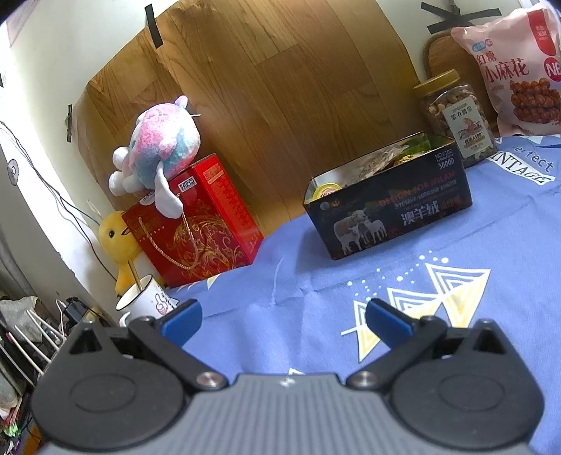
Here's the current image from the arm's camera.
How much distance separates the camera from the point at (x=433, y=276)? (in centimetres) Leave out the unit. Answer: 21.9
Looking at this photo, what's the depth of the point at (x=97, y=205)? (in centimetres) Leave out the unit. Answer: 58.0
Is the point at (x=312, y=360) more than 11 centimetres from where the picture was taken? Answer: Yes
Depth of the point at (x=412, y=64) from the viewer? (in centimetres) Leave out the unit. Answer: 36.1
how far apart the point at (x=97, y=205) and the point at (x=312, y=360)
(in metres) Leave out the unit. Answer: 0.690
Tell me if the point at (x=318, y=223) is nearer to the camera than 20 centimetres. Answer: No
